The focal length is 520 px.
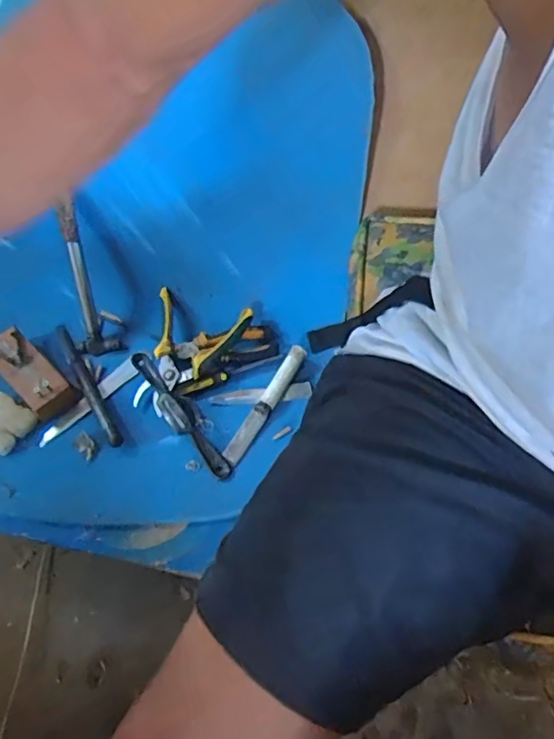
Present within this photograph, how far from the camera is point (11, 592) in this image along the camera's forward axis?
722mm

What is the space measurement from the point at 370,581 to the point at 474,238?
8.19 inches

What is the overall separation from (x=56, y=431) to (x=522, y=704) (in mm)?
687

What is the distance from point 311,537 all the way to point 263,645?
0.072 metres

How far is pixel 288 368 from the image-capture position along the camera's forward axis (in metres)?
0.702

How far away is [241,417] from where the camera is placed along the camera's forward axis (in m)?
0.680

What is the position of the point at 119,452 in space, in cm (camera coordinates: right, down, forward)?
(-19.7, 10.4, 64.7)

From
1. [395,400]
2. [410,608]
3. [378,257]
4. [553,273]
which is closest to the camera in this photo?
[553,273]

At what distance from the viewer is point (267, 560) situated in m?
0.345

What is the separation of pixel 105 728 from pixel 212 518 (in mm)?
317

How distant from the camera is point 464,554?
1.075 feet

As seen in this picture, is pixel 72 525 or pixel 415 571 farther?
pixel 72 525

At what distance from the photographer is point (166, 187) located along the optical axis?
639mm

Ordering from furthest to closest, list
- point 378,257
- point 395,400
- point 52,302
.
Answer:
point 52,302 → point 378,257 → point 395,400

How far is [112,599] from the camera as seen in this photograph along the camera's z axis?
0.730 meters

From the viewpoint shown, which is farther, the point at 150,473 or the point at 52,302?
the point at 52,302

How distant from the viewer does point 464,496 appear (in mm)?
334

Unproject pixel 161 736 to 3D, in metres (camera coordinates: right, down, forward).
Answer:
(-0.067, 0.213, 0.293)

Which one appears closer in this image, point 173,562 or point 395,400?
point 395,400

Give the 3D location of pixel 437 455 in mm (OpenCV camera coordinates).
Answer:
(105, 57, 344)

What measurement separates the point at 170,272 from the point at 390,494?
49.8cm

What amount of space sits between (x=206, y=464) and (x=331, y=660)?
0.359 m

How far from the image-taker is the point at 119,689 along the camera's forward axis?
2.195 feet
